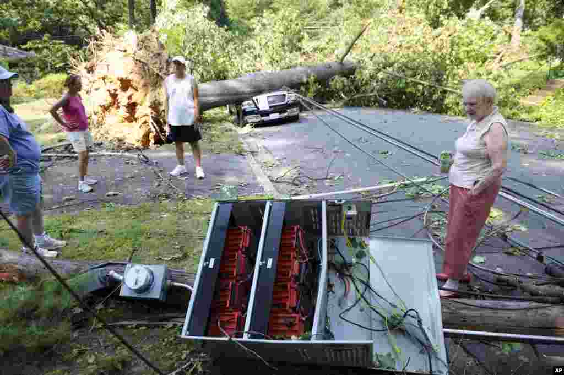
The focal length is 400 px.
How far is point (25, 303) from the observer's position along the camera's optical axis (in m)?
2.71

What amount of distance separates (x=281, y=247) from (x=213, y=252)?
484 millimetres

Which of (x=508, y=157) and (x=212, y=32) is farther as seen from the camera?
(x=212, y=32)

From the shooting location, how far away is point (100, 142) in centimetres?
799

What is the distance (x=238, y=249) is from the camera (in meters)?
2.77

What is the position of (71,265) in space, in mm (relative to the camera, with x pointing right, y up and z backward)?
(-1704, -628, -3203)

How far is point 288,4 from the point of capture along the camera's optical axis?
149 feet

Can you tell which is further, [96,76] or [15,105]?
[15,105]

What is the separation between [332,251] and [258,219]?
619 mm

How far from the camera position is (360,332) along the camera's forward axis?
257 cm

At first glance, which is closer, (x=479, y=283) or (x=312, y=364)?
(x=312, y=364)

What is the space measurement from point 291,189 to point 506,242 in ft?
9.24

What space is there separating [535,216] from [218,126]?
768cm

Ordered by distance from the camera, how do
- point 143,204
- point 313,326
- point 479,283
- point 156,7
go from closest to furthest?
point 313,326, point 479,283, point 143,204, point 156,7

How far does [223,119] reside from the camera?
11.4m

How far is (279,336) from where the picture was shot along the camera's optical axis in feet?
7.39

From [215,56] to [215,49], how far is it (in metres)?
0.38

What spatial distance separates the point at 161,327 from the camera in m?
2.87

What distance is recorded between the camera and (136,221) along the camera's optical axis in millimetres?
4645

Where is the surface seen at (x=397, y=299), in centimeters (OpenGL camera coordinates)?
(79, -76, -270)

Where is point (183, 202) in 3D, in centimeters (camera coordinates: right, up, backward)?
(-130, -20, -521)

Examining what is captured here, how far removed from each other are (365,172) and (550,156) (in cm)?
372

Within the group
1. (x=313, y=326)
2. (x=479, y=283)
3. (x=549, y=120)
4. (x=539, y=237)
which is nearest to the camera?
(x=313, y=326)
